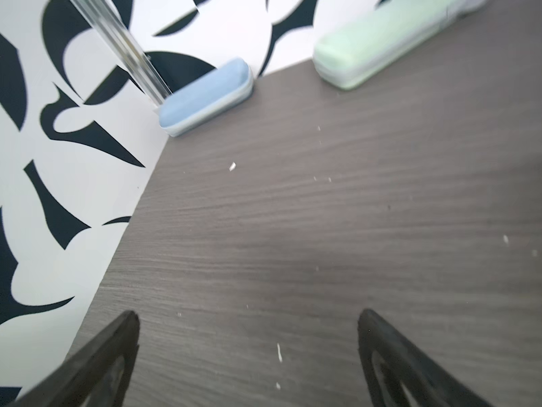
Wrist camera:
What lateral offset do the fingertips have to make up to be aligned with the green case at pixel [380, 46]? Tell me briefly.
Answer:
Estimate: 16.3 cm to the right.
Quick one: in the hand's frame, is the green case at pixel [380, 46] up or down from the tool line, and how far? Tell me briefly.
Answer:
Target offset 11.6 cm up.
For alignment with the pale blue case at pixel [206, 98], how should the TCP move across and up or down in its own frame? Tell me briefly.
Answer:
Go 5.3 cm to the left and 5.5 cm up.
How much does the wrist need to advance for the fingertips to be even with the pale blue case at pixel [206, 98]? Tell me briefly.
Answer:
Around 35.5 cm to go.
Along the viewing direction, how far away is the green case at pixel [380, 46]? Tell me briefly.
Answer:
It's roughly 25.9 cm from the lens.
